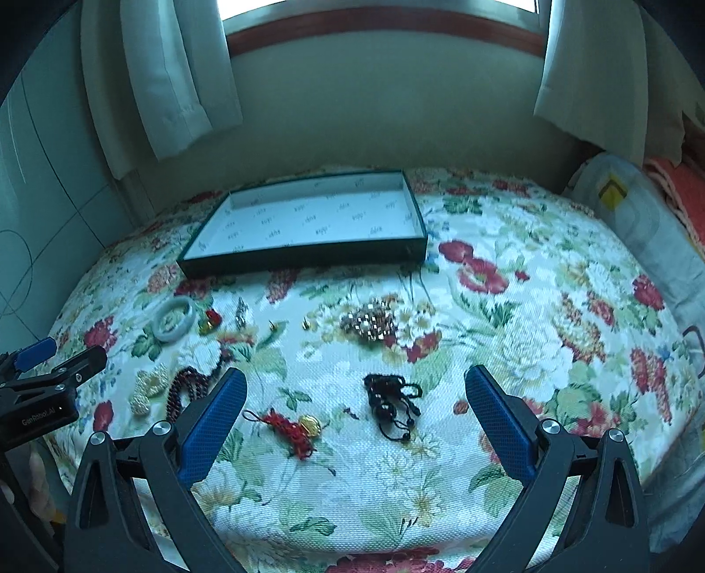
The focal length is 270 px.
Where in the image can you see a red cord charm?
[292,428]

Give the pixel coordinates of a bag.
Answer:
[634,212]

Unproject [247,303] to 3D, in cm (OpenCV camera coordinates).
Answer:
(-12.4, 0.9, 29.3)

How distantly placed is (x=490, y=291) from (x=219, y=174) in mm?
724

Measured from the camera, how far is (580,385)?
178 mm

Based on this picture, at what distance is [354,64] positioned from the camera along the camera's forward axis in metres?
0.45

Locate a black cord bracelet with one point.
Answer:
[391, 405]

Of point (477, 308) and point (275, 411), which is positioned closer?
point (275, 411)

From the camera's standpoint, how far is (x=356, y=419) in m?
0.20

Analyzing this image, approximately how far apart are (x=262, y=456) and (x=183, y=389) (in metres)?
0.11

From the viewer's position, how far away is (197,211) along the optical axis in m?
0.55

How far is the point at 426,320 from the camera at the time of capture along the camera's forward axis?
0.835ft

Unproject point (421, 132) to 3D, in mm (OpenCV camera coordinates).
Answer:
(160, -401, 563)

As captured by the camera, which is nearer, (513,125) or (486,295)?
(486,295)

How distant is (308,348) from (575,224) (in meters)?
0.48

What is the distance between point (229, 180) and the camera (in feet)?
2.13

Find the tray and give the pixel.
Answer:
(309,257)

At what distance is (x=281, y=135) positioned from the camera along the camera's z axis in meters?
0.57

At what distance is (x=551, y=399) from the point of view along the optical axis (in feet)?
0.58

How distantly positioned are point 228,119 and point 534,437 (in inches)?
27.19
